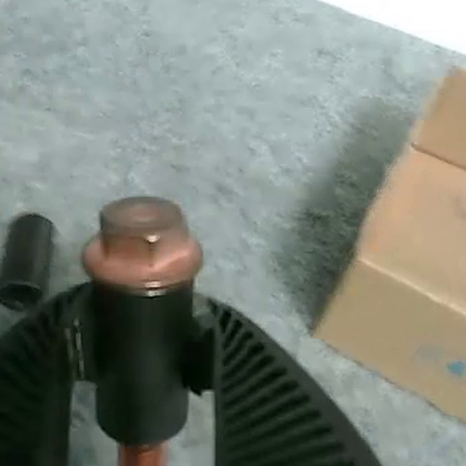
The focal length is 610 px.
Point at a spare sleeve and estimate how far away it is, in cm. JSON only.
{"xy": [23, 260], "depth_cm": 22.8}
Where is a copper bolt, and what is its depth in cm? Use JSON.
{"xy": [142, 243], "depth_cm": 9.5}
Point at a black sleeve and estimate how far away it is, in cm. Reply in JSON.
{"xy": [140, 357], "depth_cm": 10.3}
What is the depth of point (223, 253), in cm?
26.0
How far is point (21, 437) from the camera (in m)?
0.083
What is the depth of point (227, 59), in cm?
37.3
